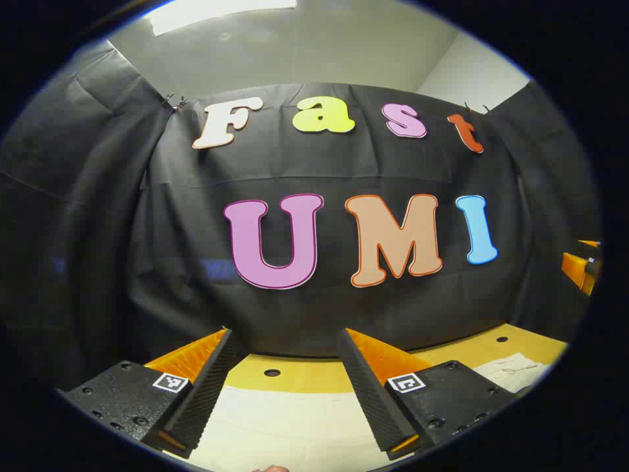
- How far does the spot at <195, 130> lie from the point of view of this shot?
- Close to 67.5 cm.
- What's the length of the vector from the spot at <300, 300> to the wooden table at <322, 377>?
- Around 29.4 cm, point to point.
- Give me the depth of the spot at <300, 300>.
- It's about 61.2 cm away.
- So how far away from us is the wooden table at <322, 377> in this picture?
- The wooden table at <322, 377> sits about 49.5 cm away.
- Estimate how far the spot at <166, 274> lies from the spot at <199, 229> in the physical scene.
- It comes to 22.7 cm.
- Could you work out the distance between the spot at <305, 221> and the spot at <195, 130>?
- Just about 65.5 cm.
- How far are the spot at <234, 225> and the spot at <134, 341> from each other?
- Just about 69.8 cm.
